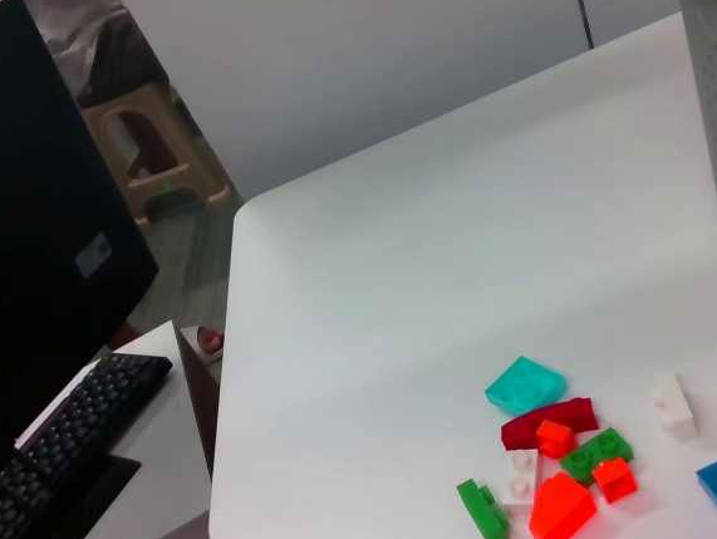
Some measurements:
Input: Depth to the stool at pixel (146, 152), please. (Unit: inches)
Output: 105.1in
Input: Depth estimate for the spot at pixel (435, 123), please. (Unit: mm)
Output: 710mm
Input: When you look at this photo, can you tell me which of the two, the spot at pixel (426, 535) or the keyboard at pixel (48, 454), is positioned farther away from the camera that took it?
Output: the keyboard at pixel (48, 454)
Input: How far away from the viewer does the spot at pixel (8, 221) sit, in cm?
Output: 75.6cm
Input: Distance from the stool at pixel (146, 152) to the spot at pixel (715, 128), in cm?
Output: 248.6cm
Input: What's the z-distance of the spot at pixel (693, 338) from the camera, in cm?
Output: 39.7cm
